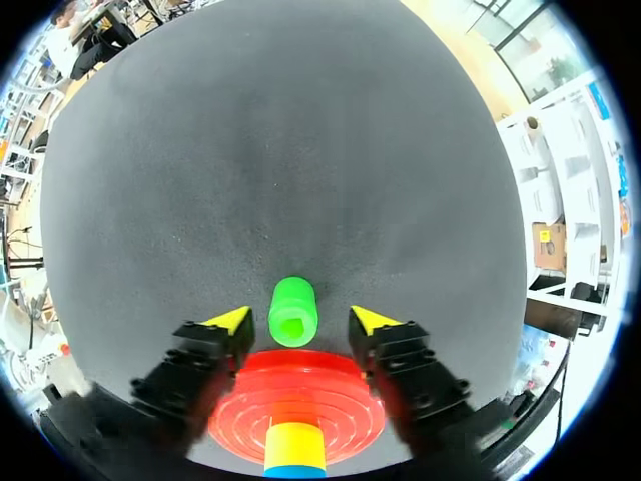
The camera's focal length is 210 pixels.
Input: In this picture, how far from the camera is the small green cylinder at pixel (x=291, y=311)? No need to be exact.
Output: The camera is 93 millimetres from the small green cylinder at pixel (x=291, y=311).
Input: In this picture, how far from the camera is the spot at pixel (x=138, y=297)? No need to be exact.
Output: The camera is 134 millimetres from the spot at pixel (x=138, y=297).
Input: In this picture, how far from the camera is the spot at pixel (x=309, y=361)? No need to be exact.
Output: The camera is 130 millimetres from the spot at pixel (x=309, y=361).
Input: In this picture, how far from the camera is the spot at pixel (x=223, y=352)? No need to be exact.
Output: The camera is 69 millimetres from the spot at pixel (x=223, y=352).
